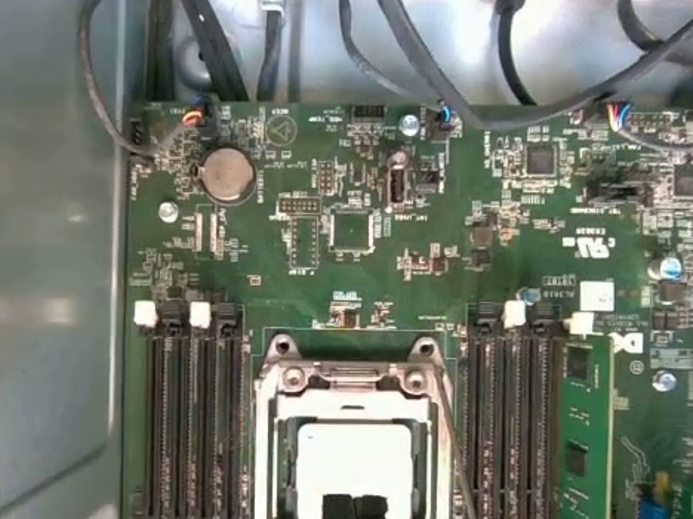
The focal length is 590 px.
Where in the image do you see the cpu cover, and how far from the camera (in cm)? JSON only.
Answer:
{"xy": [350, 385], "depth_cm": 22.1}

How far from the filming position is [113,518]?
0.720ft

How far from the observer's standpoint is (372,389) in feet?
0.724

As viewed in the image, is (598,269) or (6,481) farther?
(598,269)

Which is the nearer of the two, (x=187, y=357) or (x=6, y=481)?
(x=6, y=481)

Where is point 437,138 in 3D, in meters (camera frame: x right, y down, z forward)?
(0.036, -0.047, 0.235)

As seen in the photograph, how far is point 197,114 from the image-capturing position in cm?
21.4

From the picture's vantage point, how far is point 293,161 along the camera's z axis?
234 mm

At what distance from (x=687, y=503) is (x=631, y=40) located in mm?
170

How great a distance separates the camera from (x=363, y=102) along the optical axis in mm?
234

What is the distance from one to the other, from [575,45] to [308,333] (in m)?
0.163

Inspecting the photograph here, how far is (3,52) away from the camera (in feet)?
0.489

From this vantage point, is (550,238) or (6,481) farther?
(550,238)

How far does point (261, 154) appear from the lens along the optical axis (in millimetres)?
234

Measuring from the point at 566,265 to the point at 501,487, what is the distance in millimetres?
90

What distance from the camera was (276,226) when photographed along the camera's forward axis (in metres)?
0.231

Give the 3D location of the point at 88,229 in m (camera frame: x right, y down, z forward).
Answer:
(-0.089, -0.010, 0.200)

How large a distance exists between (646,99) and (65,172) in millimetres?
226
